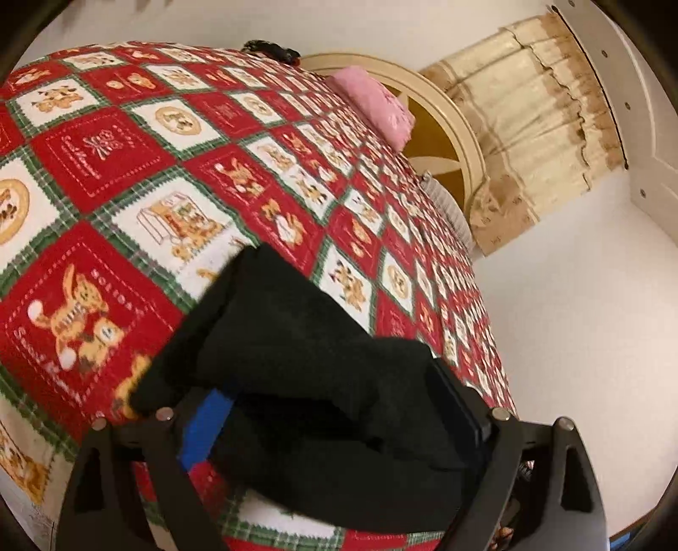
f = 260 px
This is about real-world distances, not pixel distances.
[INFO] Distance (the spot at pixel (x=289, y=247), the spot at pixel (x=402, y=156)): 161 cm.
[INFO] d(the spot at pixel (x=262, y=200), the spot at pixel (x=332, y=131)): 46 cm.
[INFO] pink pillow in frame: Yes.
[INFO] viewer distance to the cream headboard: 138 cm.
